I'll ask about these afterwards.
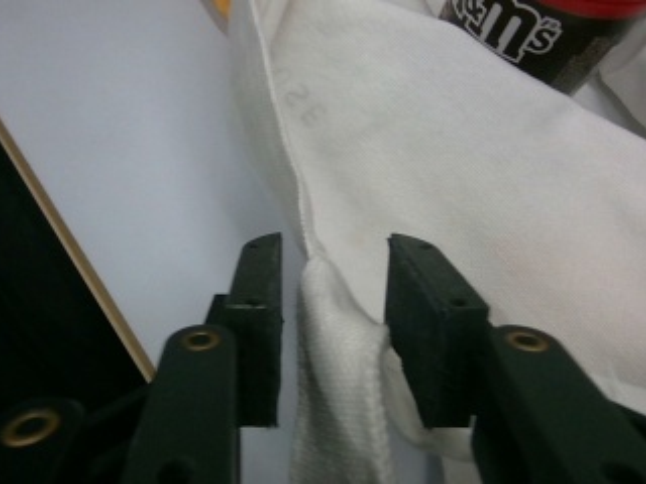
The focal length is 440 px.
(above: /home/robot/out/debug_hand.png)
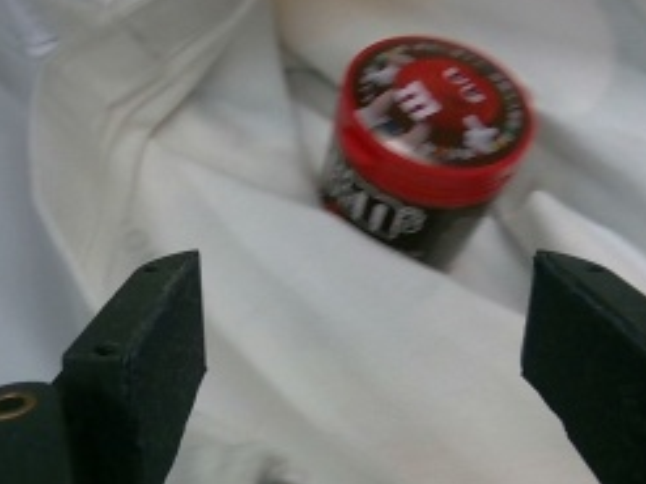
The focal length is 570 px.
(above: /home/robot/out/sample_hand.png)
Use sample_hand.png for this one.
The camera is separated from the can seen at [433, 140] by 0.172 m.
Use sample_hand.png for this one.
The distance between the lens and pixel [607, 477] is 0.078 m.
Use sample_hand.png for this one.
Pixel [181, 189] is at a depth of 0.201 m.
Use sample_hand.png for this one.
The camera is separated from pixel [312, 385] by 0.168 m.
